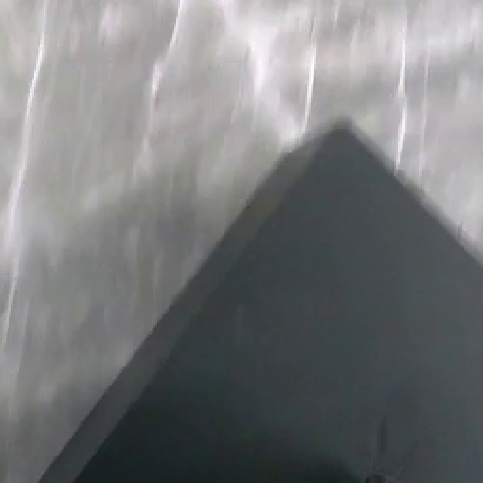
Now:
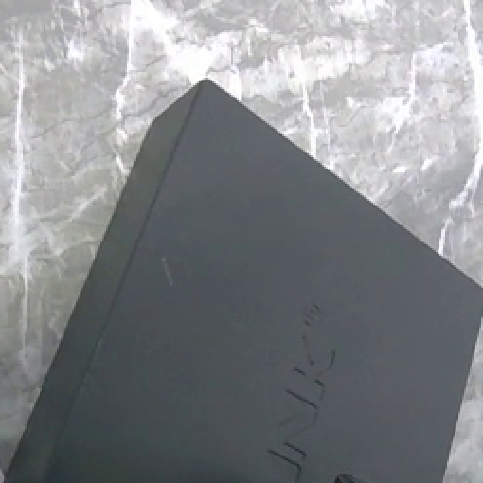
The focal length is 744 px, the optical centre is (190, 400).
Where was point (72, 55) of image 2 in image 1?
[107, 22]
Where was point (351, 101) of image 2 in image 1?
[466, 80]
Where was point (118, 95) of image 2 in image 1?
[156, 69]
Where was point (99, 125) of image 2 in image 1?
[128, 104]
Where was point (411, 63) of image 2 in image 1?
out of view
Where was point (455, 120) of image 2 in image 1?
out of view
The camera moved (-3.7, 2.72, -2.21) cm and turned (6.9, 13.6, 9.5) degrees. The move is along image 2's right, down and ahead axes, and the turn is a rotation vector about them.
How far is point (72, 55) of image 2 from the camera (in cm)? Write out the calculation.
Same point in image 1: (107, 22)
Lens distortion: small
With the camera's turn undone = (107, 22) rotated by (-6.9, -13.6, -9.5) degrees = (-127, 142)
Disparity in x = -127 - 72 = -199 px
Pixels from centre = -127 - 190 = -317 px
Depth = (focal length · move right - pixels from centre · move ahead) / disparity = (744 · (-3.7) - (-317) · (-2.21)) / (-199) = (-2752.8 - 700.57) / (-199) = -3453.37 / (-199) = 17.4 cm
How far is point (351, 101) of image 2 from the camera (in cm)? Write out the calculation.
Same point in image 1: (466, 80)
Lens distortion: small
With the camera's turn undone = (466, 80) rotated by (-6.9, -13.6, -9.5) degrees = (228, 171)
Disparity in x = 228 - 351 = -123 px
Pixels from centre = 228 - 190 = 38 px
Depth = (focal length · move right - pixels from centre · move ahead) / disparity = (744 · (-3.7) - 38 · (-2.21)) / (-123) = (-2752.8 - (-83.98)) / (-123) = -2668.82 / (-123) = 21.7 cm
